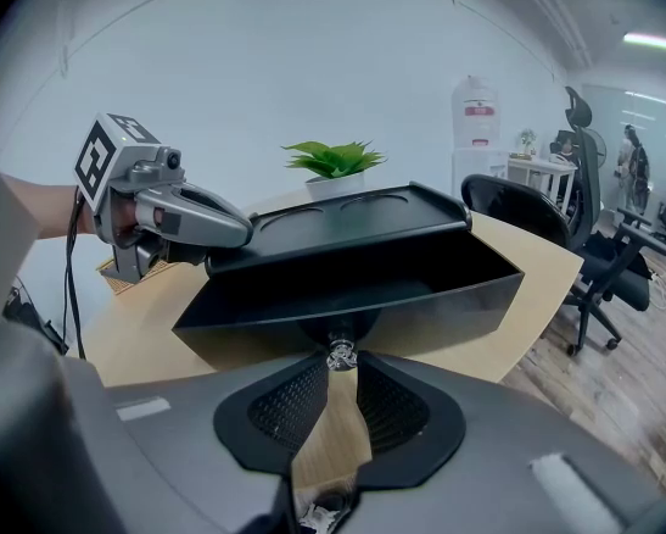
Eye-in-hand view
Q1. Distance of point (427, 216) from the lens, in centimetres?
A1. About 15.3 cm

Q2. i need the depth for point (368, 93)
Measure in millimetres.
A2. About 738 mm

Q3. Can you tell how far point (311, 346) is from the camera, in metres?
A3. About 0.120 m

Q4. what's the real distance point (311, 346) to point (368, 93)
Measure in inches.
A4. About 45.9 in

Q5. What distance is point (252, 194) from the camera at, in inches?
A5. About 33.6 in

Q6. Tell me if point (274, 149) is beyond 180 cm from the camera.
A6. No

